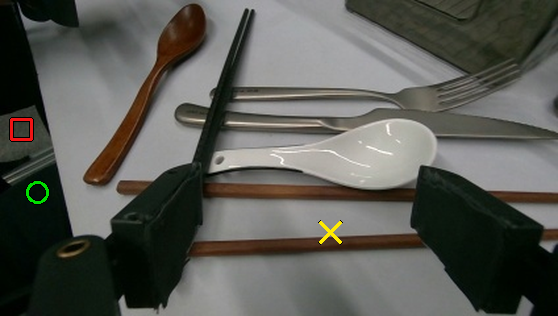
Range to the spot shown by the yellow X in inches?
5.7 inches
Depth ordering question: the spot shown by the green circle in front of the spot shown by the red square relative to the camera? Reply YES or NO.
YES
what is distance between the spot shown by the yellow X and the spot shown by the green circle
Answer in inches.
11.1 inches
